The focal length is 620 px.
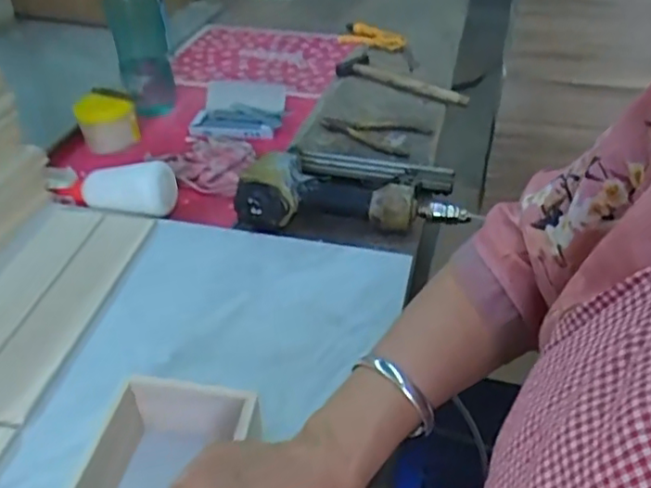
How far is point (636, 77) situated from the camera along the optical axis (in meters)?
1.022

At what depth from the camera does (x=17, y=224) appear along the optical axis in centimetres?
67.9

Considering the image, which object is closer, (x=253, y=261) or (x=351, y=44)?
(x=253, y=261)

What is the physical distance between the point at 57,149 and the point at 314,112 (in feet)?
1.225

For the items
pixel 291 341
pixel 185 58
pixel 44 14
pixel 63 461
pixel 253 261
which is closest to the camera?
pixel 63 461

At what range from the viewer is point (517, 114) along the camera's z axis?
1.002m

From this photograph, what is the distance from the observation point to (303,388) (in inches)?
20.24

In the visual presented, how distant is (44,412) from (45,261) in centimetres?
19.7

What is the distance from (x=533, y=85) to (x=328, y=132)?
346 mm

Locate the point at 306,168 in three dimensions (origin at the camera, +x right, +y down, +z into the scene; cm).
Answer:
(-2.3, -9.2, 75.1)

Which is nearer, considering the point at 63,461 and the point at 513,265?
the point at 513,265

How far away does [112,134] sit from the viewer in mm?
840

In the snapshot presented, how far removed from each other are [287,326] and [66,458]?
8.14 inches

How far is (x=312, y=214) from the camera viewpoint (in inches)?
27.01

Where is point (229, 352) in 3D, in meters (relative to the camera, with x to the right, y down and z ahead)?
(-0.084, 0.094, 0.538)

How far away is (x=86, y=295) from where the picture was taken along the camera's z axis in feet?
1.966

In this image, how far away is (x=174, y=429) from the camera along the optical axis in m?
0.449

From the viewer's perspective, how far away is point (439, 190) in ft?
2.474

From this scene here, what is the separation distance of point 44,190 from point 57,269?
0.145 meters

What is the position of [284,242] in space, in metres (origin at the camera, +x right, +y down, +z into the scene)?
(-0.045, -0.002, 0.665)

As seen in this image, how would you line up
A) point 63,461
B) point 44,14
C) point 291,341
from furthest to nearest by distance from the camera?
point 44,14 > point 291,341 > point 63,461

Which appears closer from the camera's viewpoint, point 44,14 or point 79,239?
point 79,239

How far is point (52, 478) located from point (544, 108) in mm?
882
